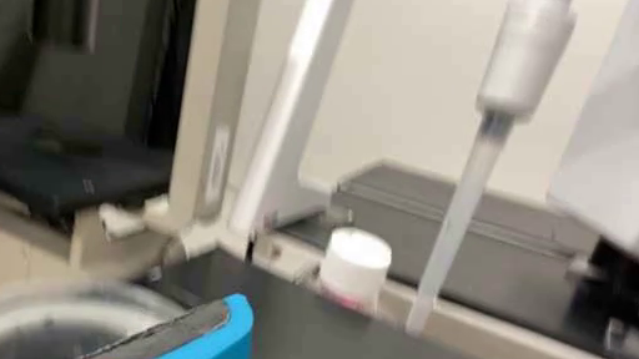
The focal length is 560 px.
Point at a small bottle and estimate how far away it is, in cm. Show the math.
Location: (355, 267)
Endpoints: (322, 259), (384, 277)
Span in pixels = sqrt((384 - 322)^2 + (277 - 259)^2) = 65 px
Physical span: about 4.0 cm
Distance = focal length * physical span / span in pixels = 560 * 4.0 / 65 = 34.5 cm
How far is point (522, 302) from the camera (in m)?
0.430
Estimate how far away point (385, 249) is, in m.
0.368
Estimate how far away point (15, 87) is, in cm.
100.6
